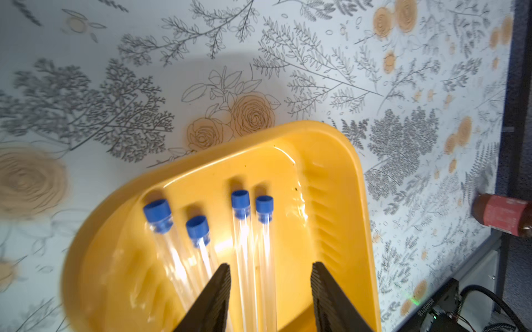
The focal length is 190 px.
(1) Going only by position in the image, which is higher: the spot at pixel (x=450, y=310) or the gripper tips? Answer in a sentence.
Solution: In the image, the gripper tips appear higher than the spot at pixel (x=450, y=310).
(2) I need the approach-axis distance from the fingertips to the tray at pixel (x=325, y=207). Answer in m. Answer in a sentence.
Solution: Ignoring sideways offset, the tray at pixel (x=325, y=207) is ahead of the fingertips along the approach axis by 0.073 meters.
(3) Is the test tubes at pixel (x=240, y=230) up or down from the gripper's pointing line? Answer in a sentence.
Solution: For pointing at the test tubes at pixel (x=240, y=230), the required vertical shift in gripper coordinates is down.
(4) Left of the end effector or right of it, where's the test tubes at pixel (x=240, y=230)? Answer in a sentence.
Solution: Relative to my fingers, the test tubes at pixel (x=240, y=230) is on my left.
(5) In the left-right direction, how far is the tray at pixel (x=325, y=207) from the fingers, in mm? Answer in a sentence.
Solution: Compared with the fingertips, the tray at pixel (x=325, y=207) sits off to the side by 51 millimeters to the right.
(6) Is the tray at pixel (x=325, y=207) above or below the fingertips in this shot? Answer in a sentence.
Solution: In the shot, the tray at pixel (x=325, y=207) is above the fingertips.
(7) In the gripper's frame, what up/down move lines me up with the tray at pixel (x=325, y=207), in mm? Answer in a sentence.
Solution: In the gripper frame, the vertical correction needed to align with the tray at pixel (x=325, y=207) is 21 millimeters down.
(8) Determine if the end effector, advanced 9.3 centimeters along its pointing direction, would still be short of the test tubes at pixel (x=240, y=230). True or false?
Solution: false
